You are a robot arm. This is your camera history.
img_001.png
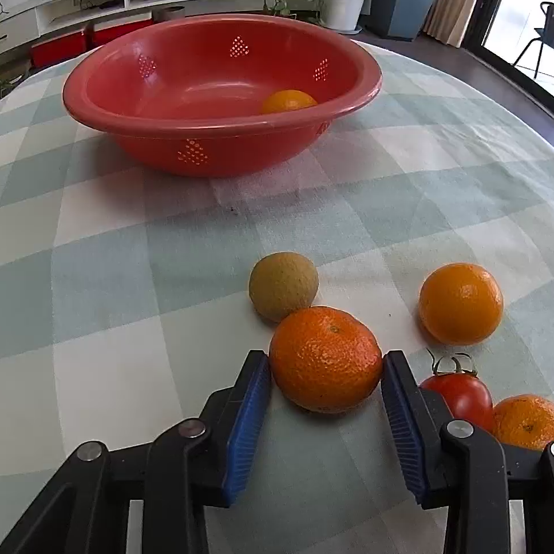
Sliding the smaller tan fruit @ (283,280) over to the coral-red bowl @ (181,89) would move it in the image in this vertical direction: up.
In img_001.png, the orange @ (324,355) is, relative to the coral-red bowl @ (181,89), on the right.
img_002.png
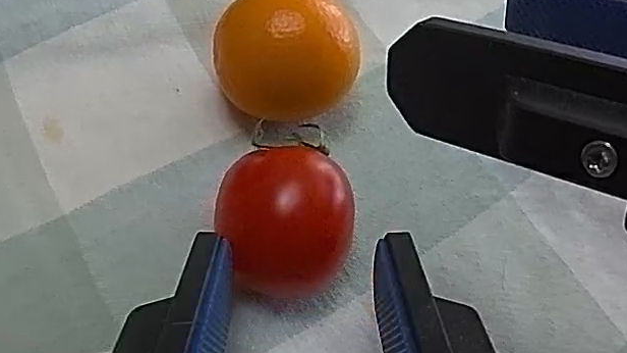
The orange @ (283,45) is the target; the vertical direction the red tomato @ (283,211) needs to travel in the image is up.
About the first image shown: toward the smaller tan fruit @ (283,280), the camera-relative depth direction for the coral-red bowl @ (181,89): closer
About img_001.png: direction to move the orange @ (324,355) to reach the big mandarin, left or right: right
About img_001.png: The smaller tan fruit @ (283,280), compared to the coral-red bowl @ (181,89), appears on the right side in the image.
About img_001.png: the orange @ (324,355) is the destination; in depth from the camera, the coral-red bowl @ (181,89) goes closer
